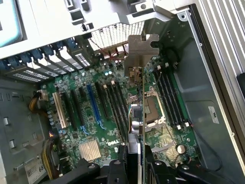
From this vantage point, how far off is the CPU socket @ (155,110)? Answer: about 14.3 inches
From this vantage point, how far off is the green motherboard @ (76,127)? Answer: about 14.2 inches
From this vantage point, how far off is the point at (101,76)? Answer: about 14.7 inches
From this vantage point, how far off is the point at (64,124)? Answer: about 13.8 inches
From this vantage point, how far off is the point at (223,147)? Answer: about 9.8 inches
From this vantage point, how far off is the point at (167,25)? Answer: about 10.3 inches
